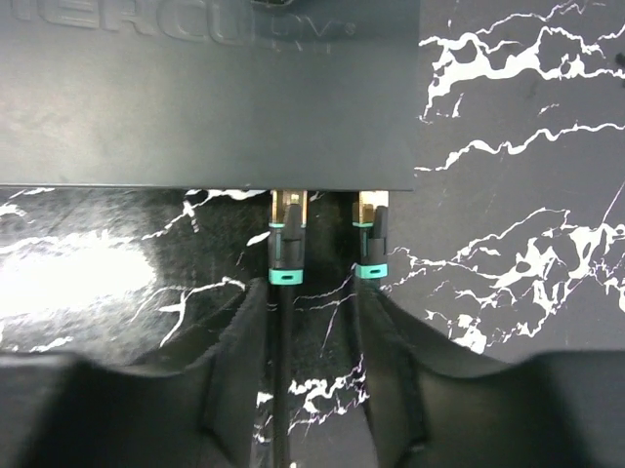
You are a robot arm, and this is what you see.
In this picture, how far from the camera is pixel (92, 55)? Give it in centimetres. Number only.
10.6

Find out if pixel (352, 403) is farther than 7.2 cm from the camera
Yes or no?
yes

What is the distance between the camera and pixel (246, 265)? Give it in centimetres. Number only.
15.1

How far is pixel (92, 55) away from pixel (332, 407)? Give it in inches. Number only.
6.2

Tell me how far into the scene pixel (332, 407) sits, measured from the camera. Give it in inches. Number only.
6.7

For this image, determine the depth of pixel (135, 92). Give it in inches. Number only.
4.3

